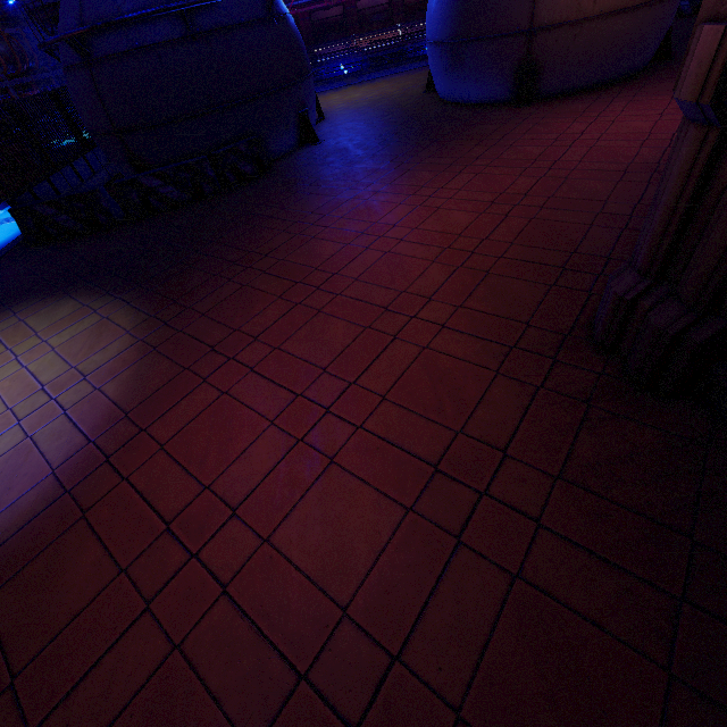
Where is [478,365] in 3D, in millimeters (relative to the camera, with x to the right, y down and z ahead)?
(1279, 19, 4031)

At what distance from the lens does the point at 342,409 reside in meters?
3.93

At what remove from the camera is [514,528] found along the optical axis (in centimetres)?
280

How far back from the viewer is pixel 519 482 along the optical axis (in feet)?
9.98

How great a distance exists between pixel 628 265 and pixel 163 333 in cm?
607

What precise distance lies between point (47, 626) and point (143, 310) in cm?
466

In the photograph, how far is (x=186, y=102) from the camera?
9695mm

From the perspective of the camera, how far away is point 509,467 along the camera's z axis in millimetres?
3146

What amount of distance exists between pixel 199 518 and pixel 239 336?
2619 mm

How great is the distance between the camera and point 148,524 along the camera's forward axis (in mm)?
3369

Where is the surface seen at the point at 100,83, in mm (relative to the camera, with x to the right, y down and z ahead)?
(-6935, -7384, 9586)

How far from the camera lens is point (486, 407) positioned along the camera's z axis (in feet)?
11.9

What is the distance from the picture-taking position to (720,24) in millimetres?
2137

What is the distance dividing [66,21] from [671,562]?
52.1 ft

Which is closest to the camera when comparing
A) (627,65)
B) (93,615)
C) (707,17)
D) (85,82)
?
(707,17)

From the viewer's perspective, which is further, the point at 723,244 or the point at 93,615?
the point at 93,615

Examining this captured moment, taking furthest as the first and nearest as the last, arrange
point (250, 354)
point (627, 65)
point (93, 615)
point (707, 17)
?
point (627, 65) → point (250, 354) → point (93, 615) → point (707, 17)

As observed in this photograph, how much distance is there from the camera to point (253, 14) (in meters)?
9.78

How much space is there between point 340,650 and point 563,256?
17.6 ft

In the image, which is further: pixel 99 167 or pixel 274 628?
pixel 99 167

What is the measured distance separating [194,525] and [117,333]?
404cm

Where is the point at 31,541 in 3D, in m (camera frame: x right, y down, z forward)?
(-3.16, 1.69, 3.46)
